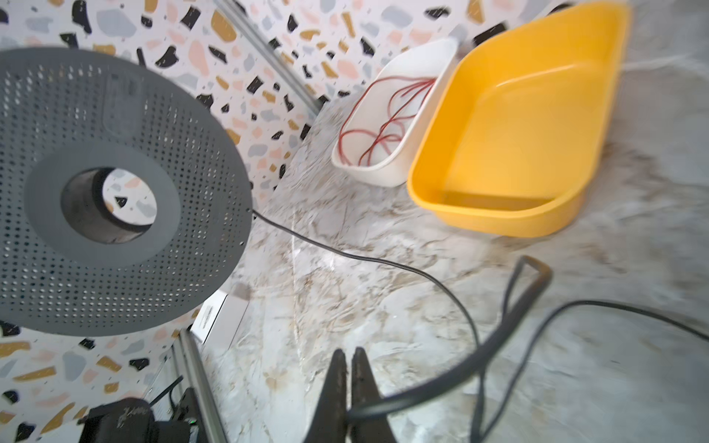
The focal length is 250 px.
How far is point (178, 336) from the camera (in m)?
0.667
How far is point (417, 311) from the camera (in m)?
0.285
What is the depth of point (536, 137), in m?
0.288
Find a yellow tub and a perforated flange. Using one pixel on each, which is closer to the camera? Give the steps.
Yellow tub: at (503, 170), depth ≈ 29.6 cm
Perforated flange: at (92, 114), depth ≈ 17.2 cm
Depths: 17.2 < 29.6
Closer: perforated flange
